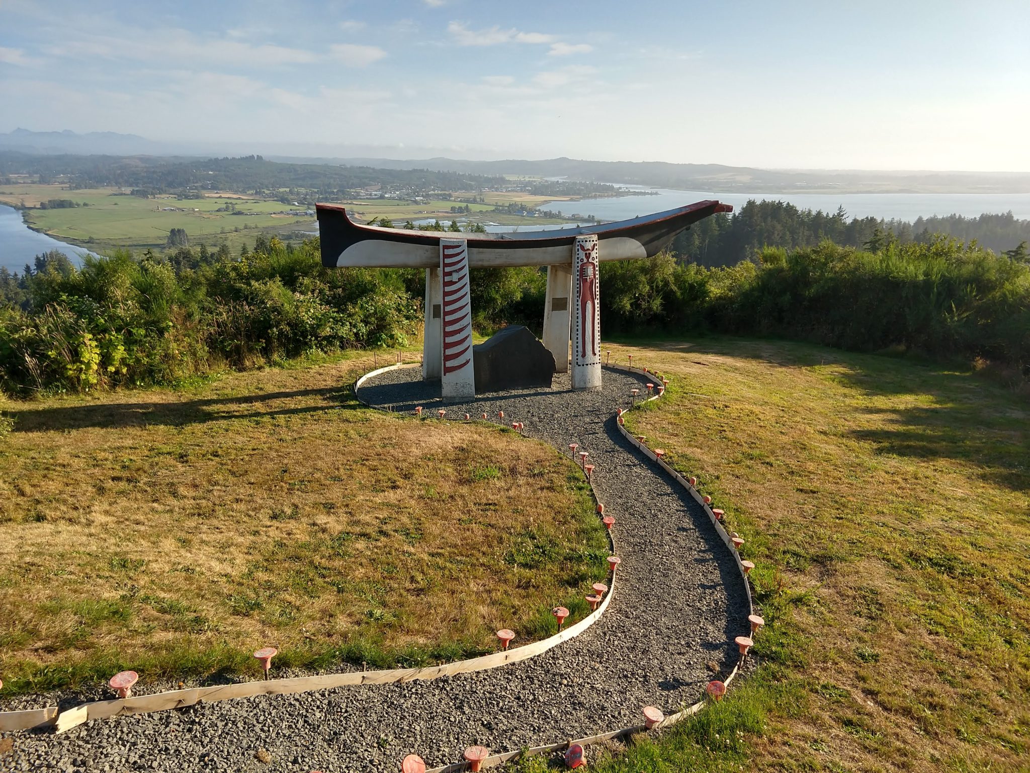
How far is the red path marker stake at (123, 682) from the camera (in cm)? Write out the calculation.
Edge pixels: (109, 680), (137, 680)
Physical size: about 22.8 cm
Apparent size = 137 - 109 = 28 px
Focal length: about 570 px
Depth = focal length * physical size / apparent size = 570 * 22.8 / 28 = 464.1 cm
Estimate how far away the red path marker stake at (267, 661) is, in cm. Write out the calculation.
Edge pixels: (275, 647), (264, 678)
Physical size: about 29.2 cm
Apparent size = sqrt((275 - 264)^2 + (678 - 647)^2) = 33 px
Depth = focal length * physical size / apparent size = 570 * 29.2 / 33 = 504.4 cm
